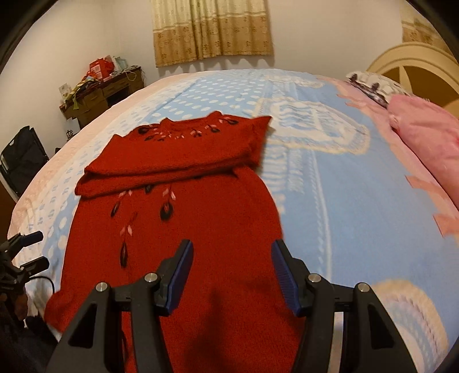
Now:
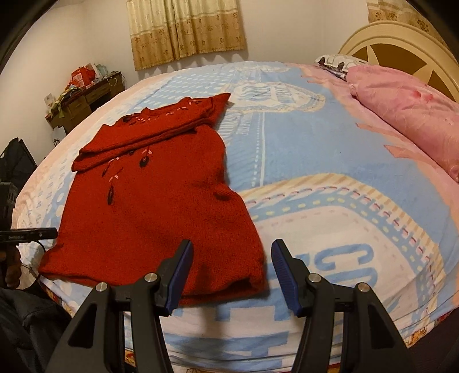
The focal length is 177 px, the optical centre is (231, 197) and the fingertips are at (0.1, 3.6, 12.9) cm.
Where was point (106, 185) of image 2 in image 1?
[117, 235]
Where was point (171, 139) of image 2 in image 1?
[202, 180]
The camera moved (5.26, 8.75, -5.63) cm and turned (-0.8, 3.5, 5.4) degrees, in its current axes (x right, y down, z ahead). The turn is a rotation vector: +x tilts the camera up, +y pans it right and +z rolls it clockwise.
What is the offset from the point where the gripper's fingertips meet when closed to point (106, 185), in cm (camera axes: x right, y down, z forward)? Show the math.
Match in image 1: (117, 235)
Lens distortion: too large to triangulate
Depth by eye ≈ 25.2 cm
Right of the camera ≈ -21.8 cm
Down from the camera ≈ -2.2 cm
From the fingertips = (right, down, depth) - fingertips = (-21.8, -2.2, 25.2) - (0.1, 3.6, 12.9) = (-21.9, -5.8, 12.3) cm
Would closing now pinch that exact spot? no
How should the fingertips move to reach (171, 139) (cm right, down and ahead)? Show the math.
Match in image 1: (202, 180)
Lens distortion: too large to triangulate
Depth by eye ≈ 31.3 cm
Right of the camera ≈ -11.4 cm
Down from the camera ≈ -11.2 cm
From the fingertips = (right, down, depth) - fingertips = (-11.4, -11.2, 31.3) - (0.1, 3.6, 12.9) = (-11.5, -14.8, 18.4) cm
Would closing now pinch that exact spot? no
